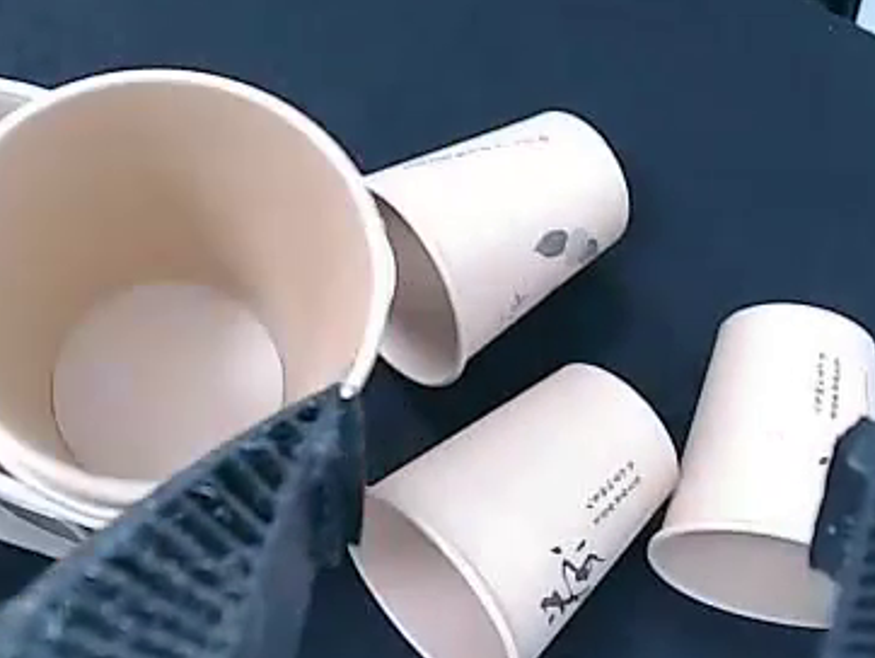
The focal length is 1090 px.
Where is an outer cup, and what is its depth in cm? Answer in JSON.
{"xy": [769, 451], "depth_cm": 33.8}
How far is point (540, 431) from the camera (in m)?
0.324
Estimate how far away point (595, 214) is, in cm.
37.5
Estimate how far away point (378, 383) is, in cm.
37.9
